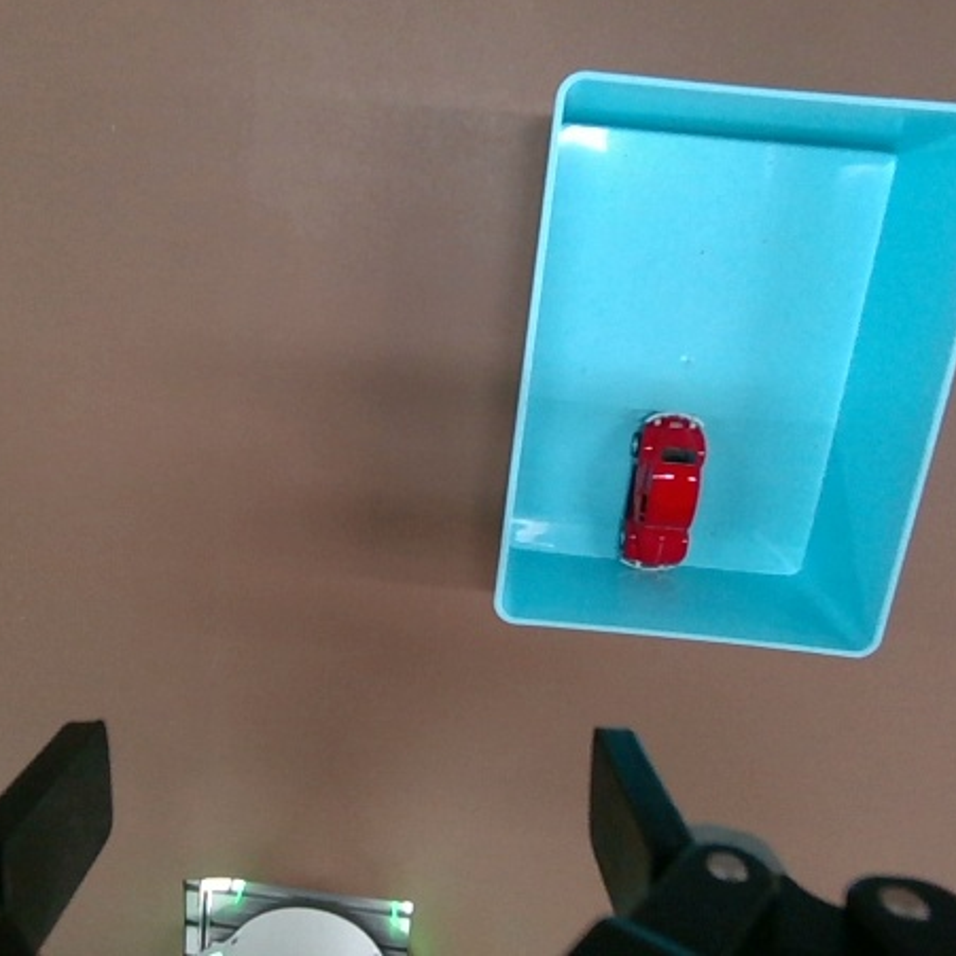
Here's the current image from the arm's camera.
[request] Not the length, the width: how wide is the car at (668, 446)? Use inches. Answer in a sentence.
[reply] The breadth of the car at (668, 446) is about 1.7in.
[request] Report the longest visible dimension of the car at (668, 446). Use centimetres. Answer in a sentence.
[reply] Based on the photo, the length of the car at (668, 446) is estimated at 10.8cm.
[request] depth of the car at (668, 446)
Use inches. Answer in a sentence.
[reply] From where the picture was taken, the car at (668, 446) is about 21.5in away.
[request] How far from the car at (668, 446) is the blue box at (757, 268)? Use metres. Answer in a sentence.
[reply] The real-world distance between the blue box at (757, 268) and the car at (668, 446) is approximately 0.134m.
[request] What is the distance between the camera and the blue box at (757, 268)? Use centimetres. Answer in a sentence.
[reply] Along the camera's viewing axis, the blue box at (757, 268) is 54.7cm out.
